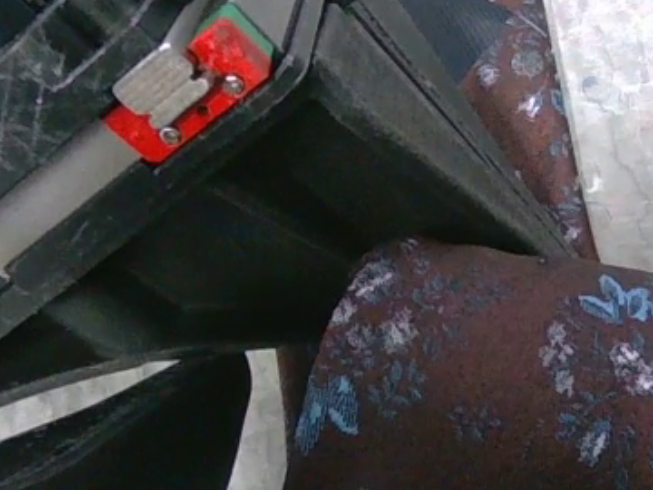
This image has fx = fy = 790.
less depth (pixel (x=126, y=360) vs pixel (x=340, y=129)) = pixel (x=340, y=129)
pixel (x=360, y=156) depth from viewpoint (mm) = 115
depth of pixel (x=356, y=334) (mm) = 108
